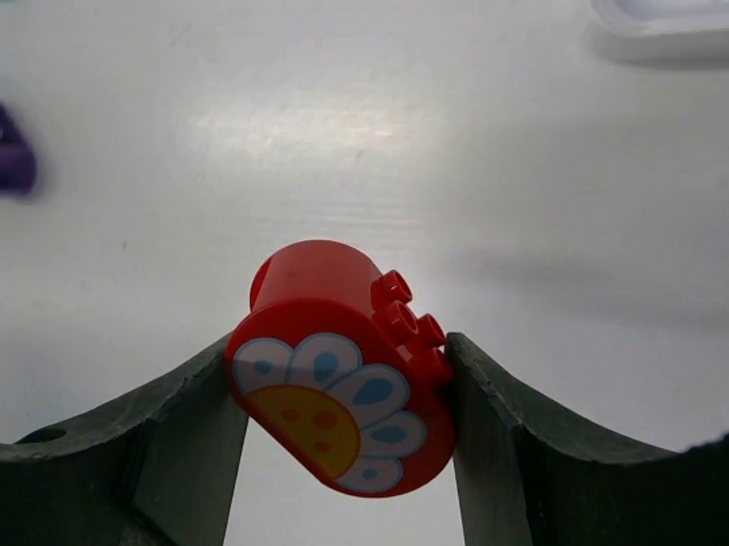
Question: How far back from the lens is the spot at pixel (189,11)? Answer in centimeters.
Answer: 25.5 cm

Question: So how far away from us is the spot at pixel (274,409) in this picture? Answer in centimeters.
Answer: 12.6 cm

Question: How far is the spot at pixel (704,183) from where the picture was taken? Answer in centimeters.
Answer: 20.5 cm

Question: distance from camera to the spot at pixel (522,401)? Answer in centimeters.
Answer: 9.3 cm

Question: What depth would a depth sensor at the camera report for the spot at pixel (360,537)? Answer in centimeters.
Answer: 27.9 cm

